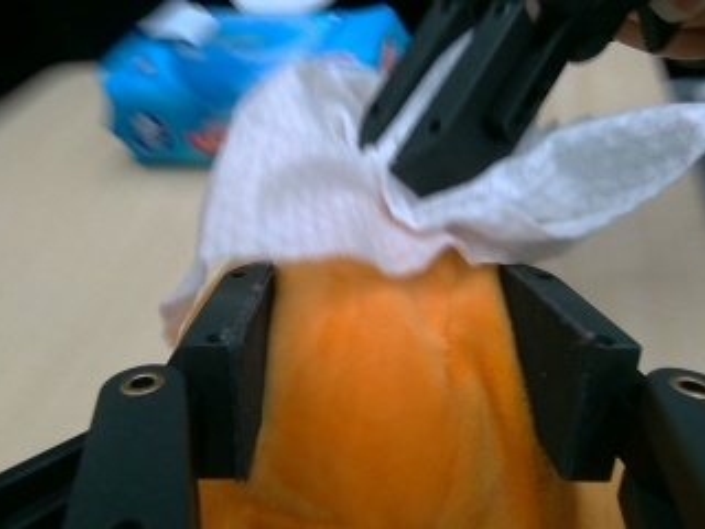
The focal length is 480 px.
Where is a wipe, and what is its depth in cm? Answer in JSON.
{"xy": [309, 203], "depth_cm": 11.5}
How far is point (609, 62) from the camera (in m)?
0.352
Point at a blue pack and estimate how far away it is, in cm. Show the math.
Location: (177, 82)
Edges: (110, 113), (406, 34)
Span in pixels = sqrt((406 - 110)^2 + (113 - 34)^2) = 306 px
True span: about 21.2 cm
Depth = focal length * true span / span in pixels = 480 * 21.2 / 306 = 33.3 cm
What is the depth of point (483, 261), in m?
0.099
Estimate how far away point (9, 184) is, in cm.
38.9
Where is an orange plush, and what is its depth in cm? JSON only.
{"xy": [397, 446], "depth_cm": 8.2}
